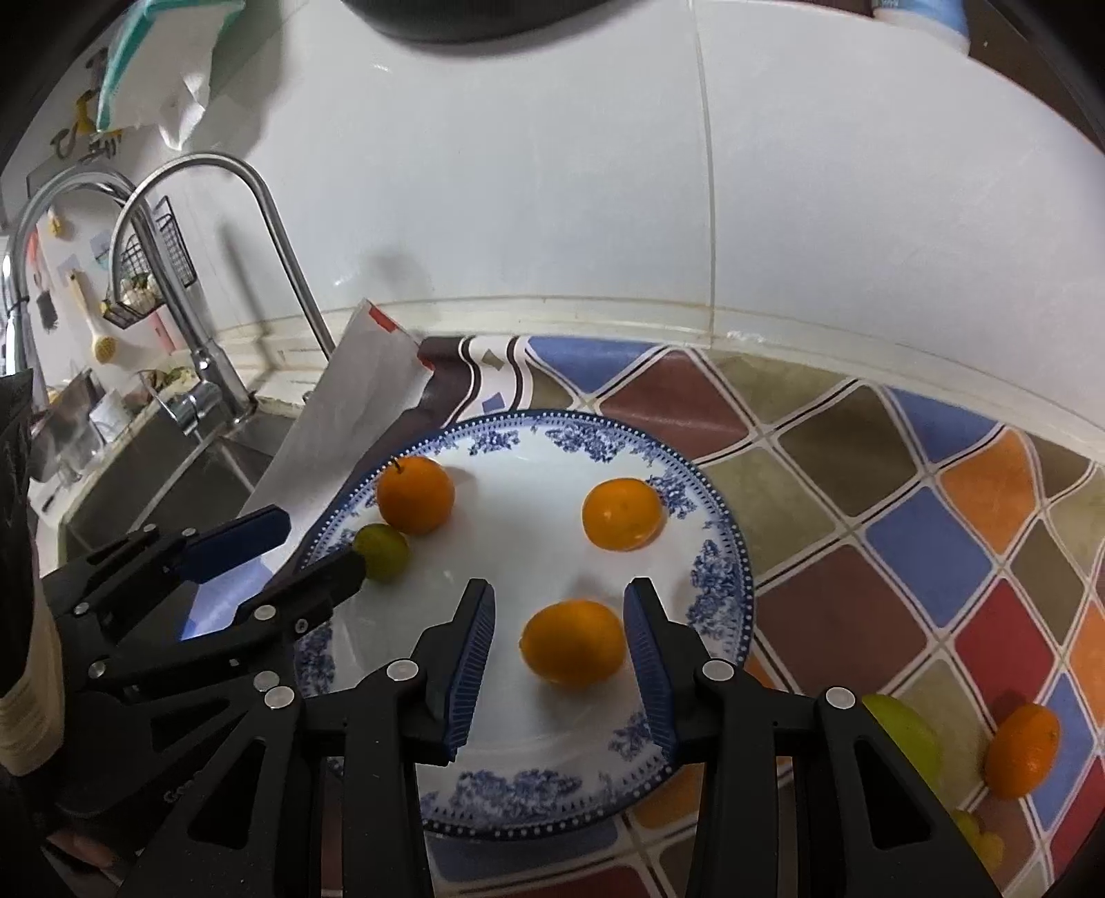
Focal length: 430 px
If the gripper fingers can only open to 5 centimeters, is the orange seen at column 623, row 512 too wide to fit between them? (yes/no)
no
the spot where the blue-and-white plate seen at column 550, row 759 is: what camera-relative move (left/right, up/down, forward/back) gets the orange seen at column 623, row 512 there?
left 3.0 centimeters, down 8.4 centimeters and back 5.1 centimeters
